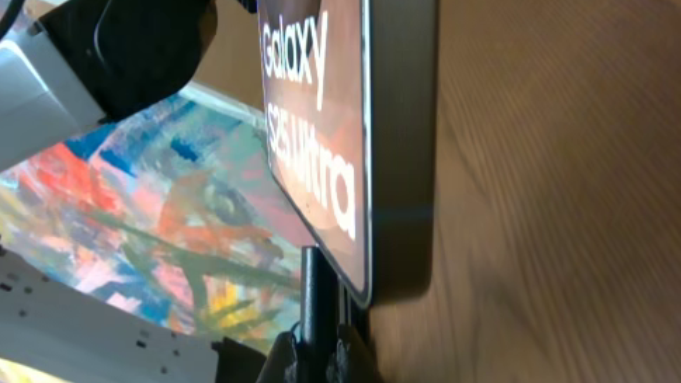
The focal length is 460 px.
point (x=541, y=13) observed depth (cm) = 44.9
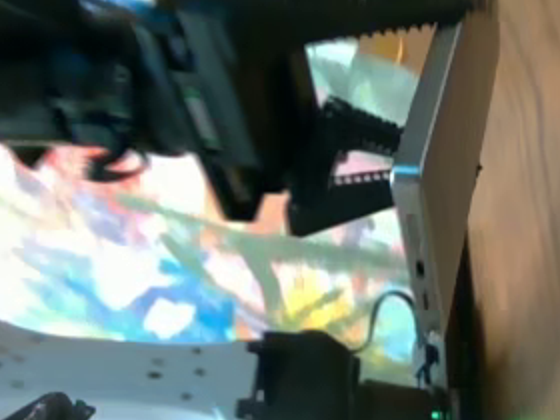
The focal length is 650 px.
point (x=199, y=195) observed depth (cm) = 116.8
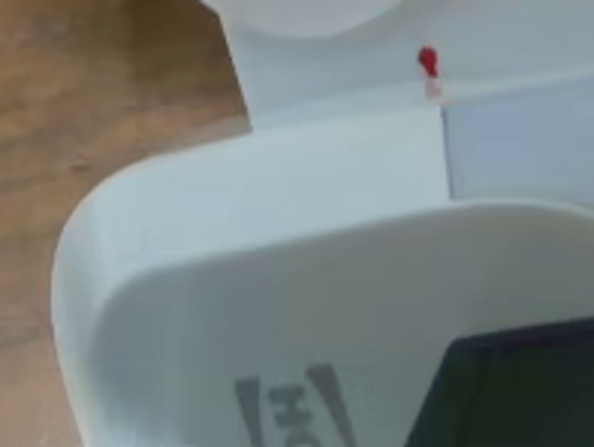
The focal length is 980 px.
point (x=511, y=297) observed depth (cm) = 7.1
